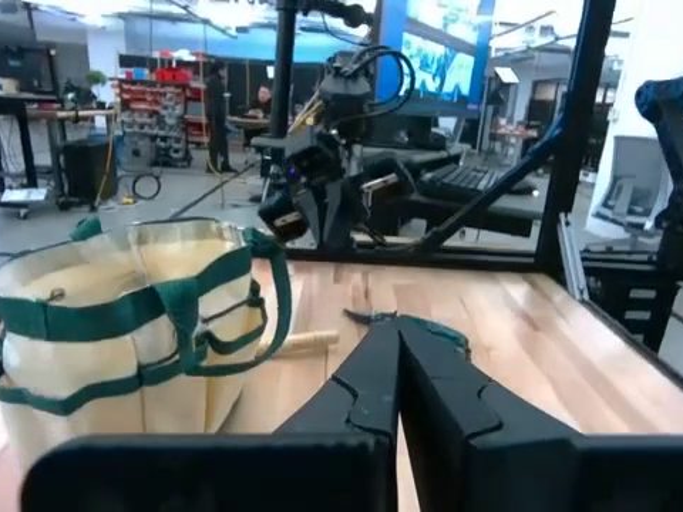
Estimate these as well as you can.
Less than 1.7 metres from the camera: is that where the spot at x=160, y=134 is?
no
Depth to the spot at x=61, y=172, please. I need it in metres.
3.405
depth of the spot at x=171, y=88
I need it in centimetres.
400.3
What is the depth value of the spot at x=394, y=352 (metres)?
0.085
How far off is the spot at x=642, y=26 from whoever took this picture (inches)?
116.6
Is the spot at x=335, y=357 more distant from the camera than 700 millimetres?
no
